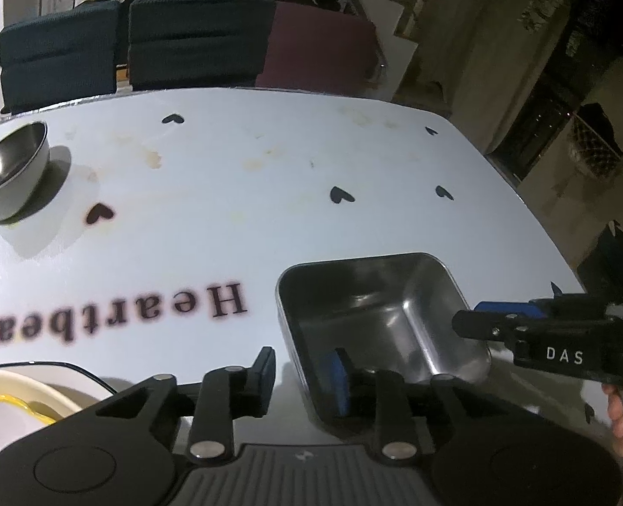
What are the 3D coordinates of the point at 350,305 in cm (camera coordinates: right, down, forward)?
(2.7, 3.5, 21.7)

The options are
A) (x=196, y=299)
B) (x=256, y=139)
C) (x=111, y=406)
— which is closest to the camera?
(x=111, y=406)

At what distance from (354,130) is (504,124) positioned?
248.4 cm

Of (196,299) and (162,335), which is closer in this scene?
(162,335)

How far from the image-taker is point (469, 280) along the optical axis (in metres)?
0.315

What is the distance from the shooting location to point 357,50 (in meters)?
1.697

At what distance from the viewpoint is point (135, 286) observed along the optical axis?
21.3cm

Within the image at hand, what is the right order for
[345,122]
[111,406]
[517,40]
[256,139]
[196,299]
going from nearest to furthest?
[111,406], [196,299], [256,139], [345,122], [517,40]

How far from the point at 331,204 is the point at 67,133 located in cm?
33.8

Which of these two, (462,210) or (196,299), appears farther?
(462,210)

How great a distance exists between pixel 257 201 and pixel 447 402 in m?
0.257

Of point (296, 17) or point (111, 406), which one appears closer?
point (111, 406)

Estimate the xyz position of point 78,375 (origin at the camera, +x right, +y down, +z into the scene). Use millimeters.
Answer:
(-118, 59, 125)

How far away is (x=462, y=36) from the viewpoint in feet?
6.941

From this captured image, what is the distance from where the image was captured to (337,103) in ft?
1.620

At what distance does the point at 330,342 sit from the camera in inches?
8.09

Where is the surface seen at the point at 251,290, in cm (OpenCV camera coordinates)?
(-4.4, 2.8, 23.9)

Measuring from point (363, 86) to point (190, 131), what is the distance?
207.5cm

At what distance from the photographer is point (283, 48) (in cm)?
148.4

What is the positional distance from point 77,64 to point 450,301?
91.6cm

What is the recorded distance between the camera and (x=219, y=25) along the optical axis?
0.675 m

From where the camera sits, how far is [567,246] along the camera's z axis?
1.688 m

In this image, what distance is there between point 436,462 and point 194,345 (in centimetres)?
18.3
